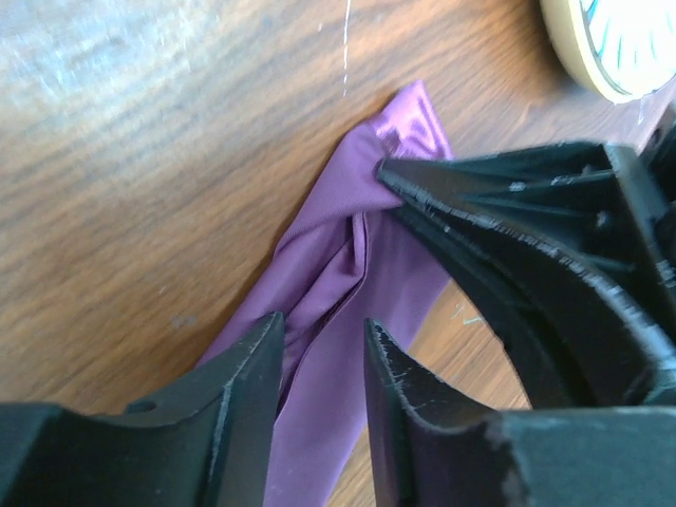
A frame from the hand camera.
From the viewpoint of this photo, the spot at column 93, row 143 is 4.4 inches away.
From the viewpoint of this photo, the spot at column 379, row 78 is 6.7 inches away.
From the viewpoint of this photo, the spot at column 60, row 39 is 4.1 inches away.
